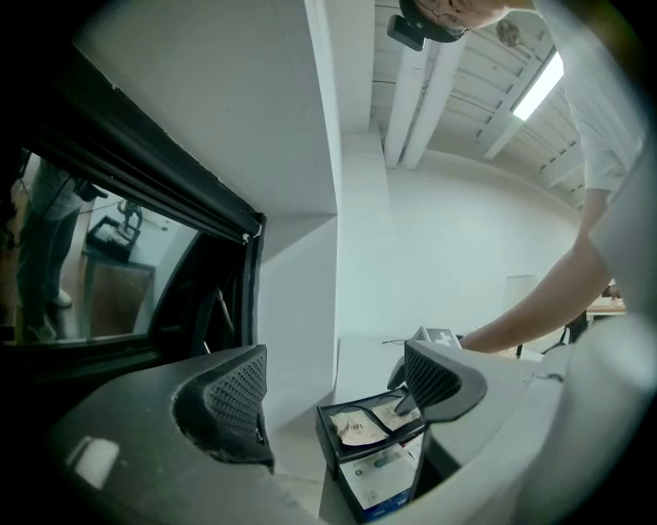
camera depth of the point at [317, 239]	525 mm
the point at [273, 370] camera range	466 mm
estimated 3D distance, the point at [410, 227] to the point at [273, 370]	1394 mm
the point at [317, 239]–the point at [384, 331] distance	844 mm
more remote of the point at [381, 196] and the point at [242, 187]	the point at [381, 196]
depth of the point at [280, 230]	546 mm
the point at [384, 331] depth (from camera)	996 mm
